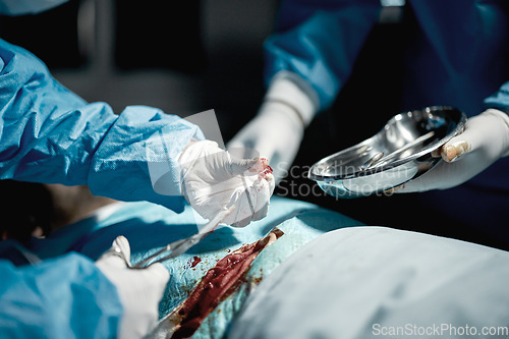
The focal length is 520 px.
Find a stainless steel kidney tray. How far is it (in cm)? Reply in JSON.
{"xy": [390, 153], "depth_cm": 72.5}
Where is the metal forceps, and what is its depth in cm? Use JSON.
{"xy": [183, 242], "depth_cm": 55.3}
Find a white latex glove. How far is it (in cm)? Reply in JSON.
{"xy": [279, 122], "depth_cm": 86.3}
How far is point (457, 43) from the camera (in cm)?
82.0
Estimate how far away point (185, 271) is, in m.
0.587
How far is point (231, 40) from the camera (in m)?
1.139
